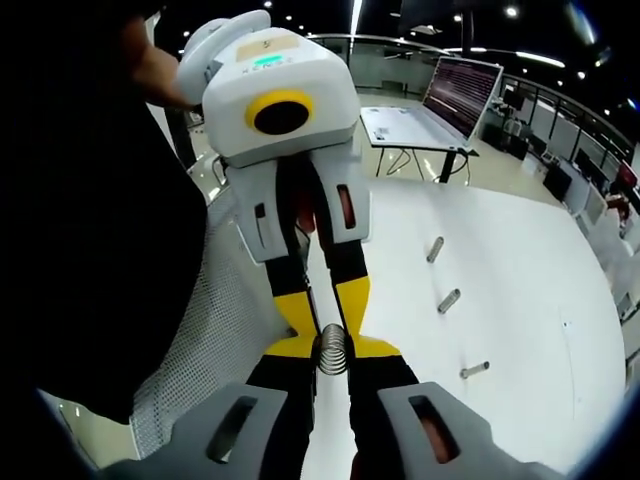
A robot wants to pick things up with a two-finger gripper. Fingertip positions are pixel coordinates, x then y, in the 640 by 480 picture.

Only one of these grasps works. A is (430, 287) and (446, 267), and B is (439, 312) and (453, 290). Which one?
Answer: B

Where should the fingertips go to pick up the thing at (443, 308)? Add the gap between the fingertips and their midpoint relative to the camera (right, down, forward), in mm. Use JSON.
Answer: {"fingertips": [[436, 294], [459, 310]], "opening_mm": 47, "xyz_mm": [180, 87, 273]}

